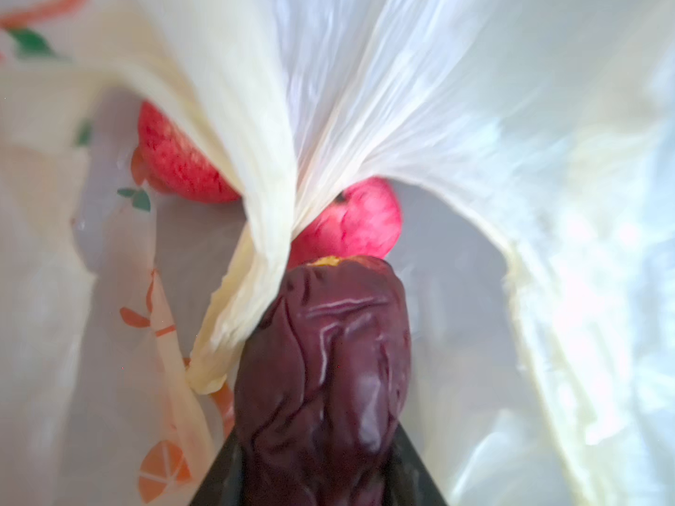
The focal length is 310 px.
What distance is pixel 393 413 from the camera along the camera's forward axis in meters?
0.08

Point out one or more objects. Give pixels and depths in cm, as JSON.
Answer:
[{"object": "wrinkled maroon fruit", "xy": [323, 372], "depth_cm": 7.5}]

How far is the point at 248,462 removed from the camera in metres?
0.07

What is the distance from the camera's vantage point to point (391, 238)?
10.0 centimetres

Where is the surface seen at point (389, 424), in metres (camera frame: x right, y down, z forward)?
(0.013, 0.040, 0.078)

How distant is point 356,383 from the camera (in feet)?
0.24

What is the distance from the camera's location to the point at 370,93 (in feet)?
0.25

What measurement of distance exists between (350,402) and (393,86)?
0.07m

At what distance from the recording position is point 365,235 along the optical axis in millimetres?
100

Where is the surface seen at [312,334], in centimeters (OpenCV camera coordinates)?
(-0.6, 1.9, 7.6)

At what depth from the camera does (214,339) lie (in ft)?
0.31

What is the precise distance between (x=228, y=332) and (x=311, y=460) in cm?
3.9

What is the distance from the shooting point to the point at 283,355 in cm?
7.5

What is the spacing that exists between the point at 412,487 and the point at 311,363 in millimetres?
32

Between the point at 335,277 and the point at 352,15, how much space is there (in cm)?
5.7
